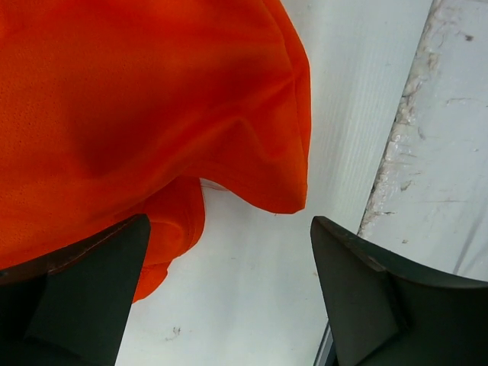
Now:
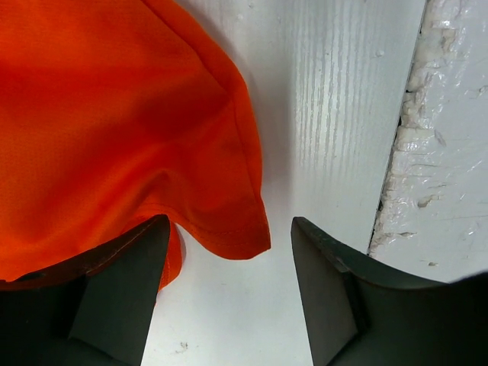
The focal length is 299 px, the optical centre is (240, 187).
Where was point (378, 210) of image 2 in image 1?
[371, 191]
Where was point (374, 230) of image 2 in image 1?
[366, 209]
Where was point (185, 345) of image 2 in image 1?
[178, 330]
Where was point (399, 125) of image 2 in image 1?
[395, 121]
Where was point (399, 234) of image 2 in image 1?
[385, 213]
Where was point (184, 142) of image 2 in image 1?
[249, 102]
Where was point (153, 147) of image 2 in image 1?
[223, 102]
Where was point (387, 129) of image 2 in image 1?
[387, 122]
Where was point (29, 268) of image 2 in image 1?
[82, 205]
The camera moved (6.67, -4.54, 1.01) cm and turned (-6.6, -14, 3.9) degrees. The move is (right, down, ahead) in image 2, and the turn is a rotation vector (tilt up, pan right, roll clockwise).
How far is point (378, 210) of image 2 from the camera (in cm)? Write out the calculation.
In image 1: (371, 191)
Lens distortion: small
With the camera's turn undone = (371, 191) rotated by (6.6, 14, -3.9) degrees = (471, 141)
Disparity in x = 471 − 378 = 93 px
Pixels from centre = 471 − 240 = 231 px
Depth = (focal length × move right − pixels from centre × move ahead) / disparity = (299 × 6.67 − 231 × 1.01) / 93 = (1994.33 − 233.31) / 93 = 1761.02 / 93 = 18.9 cm
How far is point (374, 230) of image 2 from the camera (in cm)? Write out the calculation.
In image 1: (366, 209)
Lens distortion: small
With the camera's turn undone = (366, 209) rotated by (6.6, 14, -3.9) degrees = (464, 162)
Disparity in x = 464 − 374 = 90 px
Pixels from centre = 464 − 240 = 224 px
Depth = (focal length × move right − pixels from centre × move ahead) / disparity = (299 × 6.67 − 224 × 1.01) / 90 = (1994.33 − 226.24) / 90 = 1768.09 / 90 = 19.6 cm
